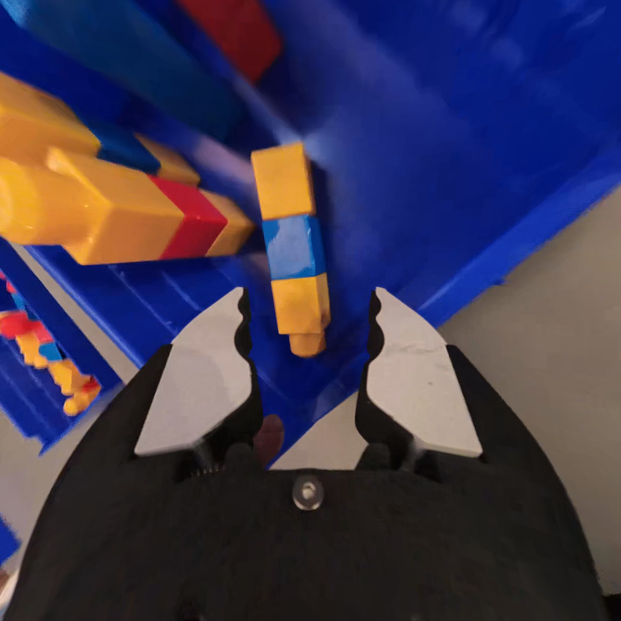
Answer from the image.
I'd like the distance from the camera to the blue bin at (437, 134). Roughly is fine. The depth is 16 cm.
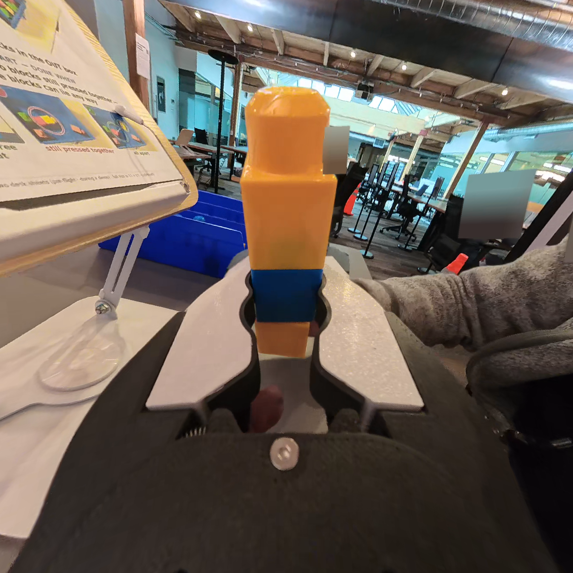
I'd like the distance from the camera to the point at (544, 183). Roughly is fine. The depth is 297 cm.
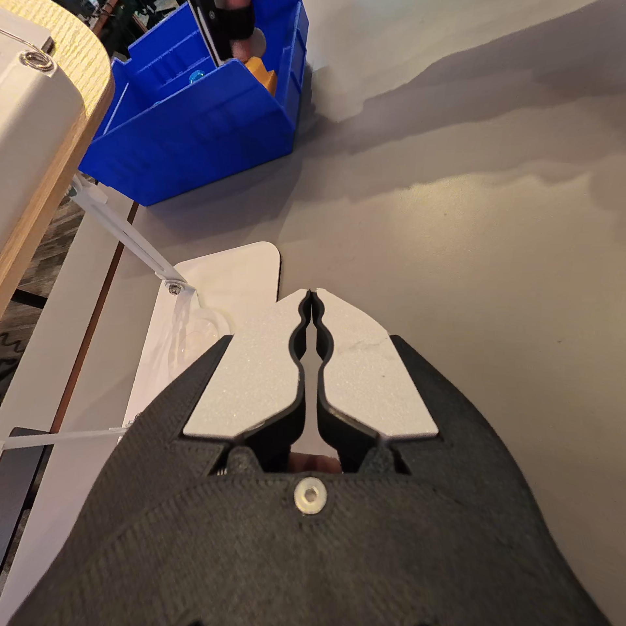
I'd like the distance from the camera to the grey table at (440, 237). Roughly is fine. The depth is 20 cm.
